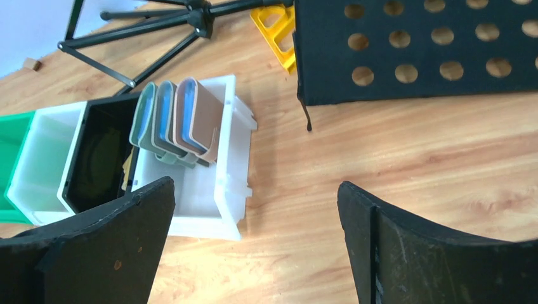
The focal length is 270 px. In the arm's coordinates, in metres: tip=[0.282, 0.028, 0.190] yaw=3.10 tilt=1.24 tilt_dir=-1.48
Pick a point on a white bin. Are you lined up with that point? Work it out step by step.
White bin: at (196, 186)
Spot straight below the gripper: (318, 215)
Offset right in the picture ≈ -0.165 m
Offset up in the picture ≈ 0.045 m
Picture right, in the arm's axes = (cos(yaw), sin(yaw)) = (cos(3.10), sin(3.10)) = (-0.999, 0.042)
Picture up, in the arm's axes = (-sin(yaw), cos(yaw)) = (-0.042, -0.999)
Move = offset right · picture right + offset up · picture up = -0.165 · (-0.999, 0.042) + 0.045 · (-0.042, -0.999) = (0.163, -0.052) m
Goal = tip + move = (0.282, 0.028) + (0.163, -0.052) = (0.445, -0.024) m
Distance to move = √(0.163² + (-0.052)²) = 0.171 m
Lined up (within 0.02 m)? 0.171 ≥ 0.02, so no
